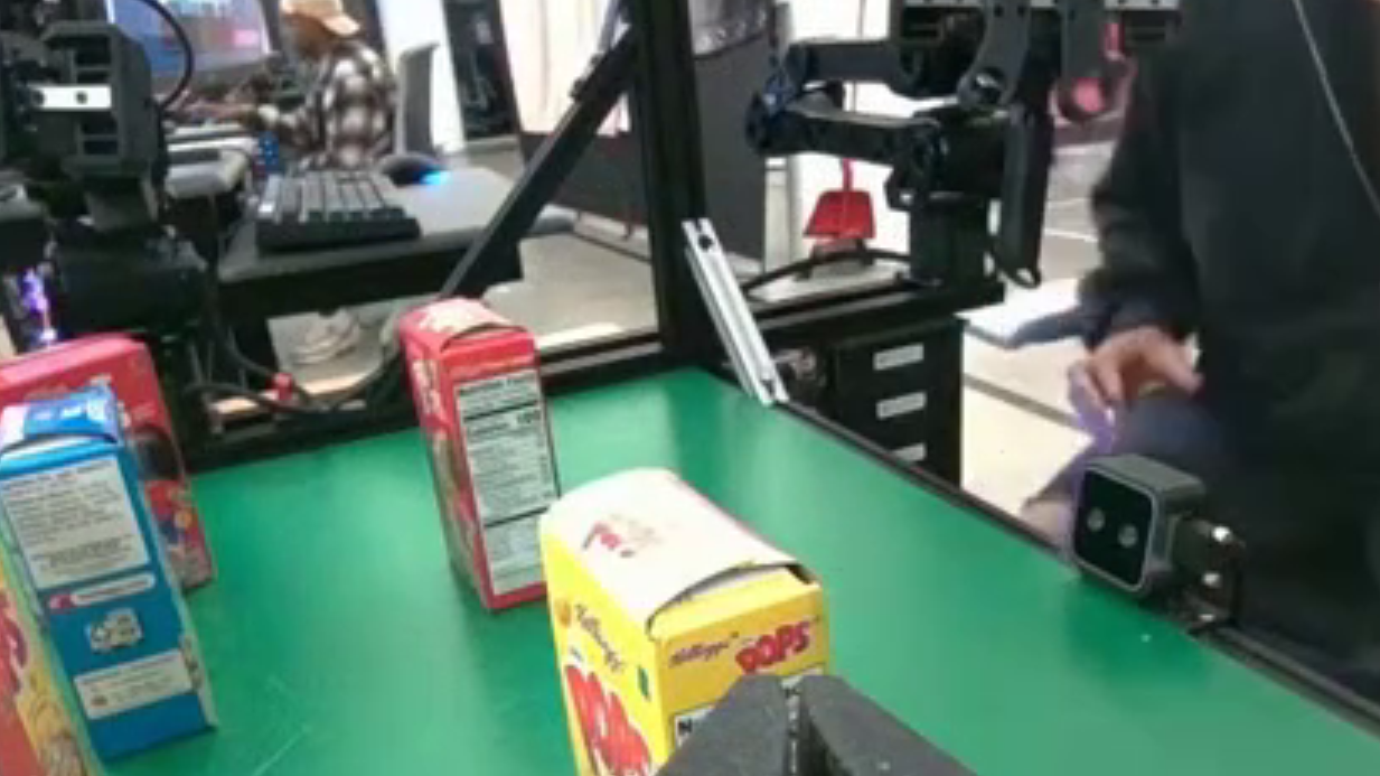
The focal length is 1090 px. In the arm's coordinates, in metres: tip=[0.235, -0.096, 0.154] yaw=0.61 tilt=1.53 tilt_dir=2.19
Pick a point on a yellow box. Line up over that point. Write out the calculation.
Yellow box: pixel (679, 629)
Going straight down, the gripper lands: below the image
Gap right in the image ≈ -0.016 m
Gap up in the image ≈ 0.098 m
Image right, in the arm's axes = (cos(yaw), sin(yaw)) = (cos(0.61), sin(0.61)) = (0.820, 0.573)
Image up, in the arm's axes = (-sin(yaw), cos(yaw)) = (-0.573, 0.820)
Move = gap right × image right + gap up × image up = -0.016 × (0.820, 0.573) + 0.098 × (-0.573, 0.820) = (-0.069, 0.071) m
Target = tip + move = (0.235, -0.096) + (-0.069, 0.071) = (0.166, -0.025) m
Distance to move = √((-0.069)² + 0.071²) = 0.099 m
Already lined up (within 0.02 m)? 0.099 ≥ 0.02, so no
